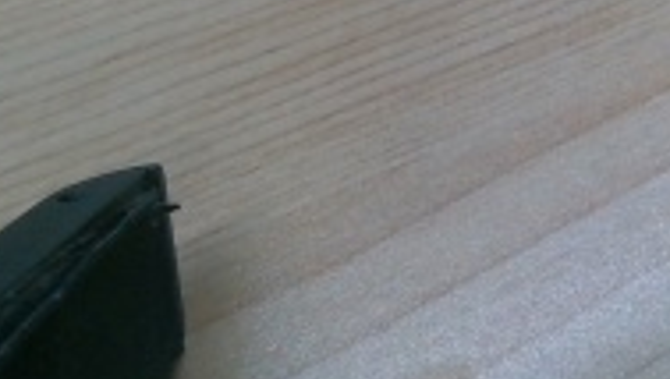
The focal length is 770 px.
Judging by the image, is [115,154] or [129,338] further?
[115,154]

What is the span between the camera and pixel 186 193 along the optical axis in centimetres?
11.1

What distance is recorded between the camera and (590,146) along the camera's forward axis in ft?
0.34

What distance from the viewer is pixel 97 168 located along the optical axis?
0.378ft

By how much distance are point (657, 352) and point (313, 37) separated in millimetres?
66

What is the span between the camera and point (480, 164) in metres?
0.10

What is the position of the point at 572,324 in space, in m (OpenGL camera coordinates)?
(0.030, -0.017, -0.094)

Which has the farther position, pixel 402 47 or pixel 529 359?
pixel 402 47

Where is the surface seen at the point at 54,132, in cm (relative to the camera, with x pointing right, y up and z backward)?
(-3.9, 0.8, -11.8)

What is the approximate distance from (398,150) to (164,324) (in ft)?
0.13

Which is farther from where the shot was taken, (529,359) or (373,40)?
(373,40)

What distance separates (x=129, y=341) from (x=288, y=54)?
53mm

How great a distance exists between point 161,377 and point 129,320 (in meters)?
0.02

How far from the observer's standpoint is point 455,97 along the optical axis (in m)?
0.11

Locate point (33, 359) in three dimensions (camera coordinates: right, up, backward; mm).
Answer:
(-23, -13, -66)

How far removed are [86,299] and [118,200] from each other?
11 millimetres

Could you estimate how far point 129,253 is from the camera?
0.08 metres

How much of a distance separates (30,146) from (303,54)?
0.04 meters

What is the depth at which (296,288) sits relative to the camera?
0.10 metres

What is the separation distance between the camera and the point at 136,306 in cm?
8.1

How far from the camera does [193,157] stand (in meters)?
0.11
